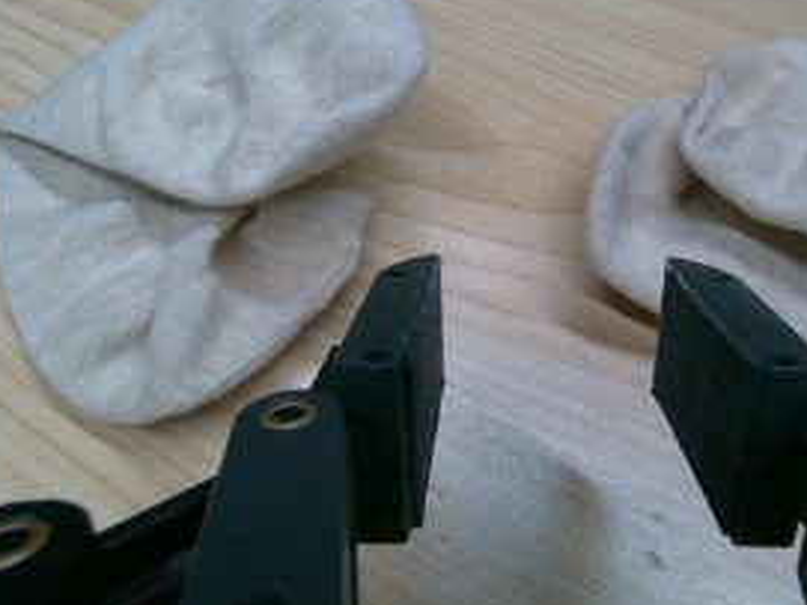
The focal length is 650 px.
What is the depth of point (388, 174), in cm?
16.4
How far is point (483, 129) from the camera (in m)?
0.178
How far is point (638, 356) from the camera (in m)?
0.142
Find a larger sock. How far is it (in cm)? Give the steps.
Location: (189, 156)
Opposite edges: (18, 327), (417, 30)
Apparent span = sqrt((417 - 18)**2 + (327 - 30)**2) = 497 px
True span ~ 9.9 cm
Depth = focal length * true span / apparent span = 650 * 9.9 / 497 = 12.9 cm
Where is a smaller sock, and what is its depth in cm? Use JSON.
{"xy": [799, 201], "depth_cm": 14.0}
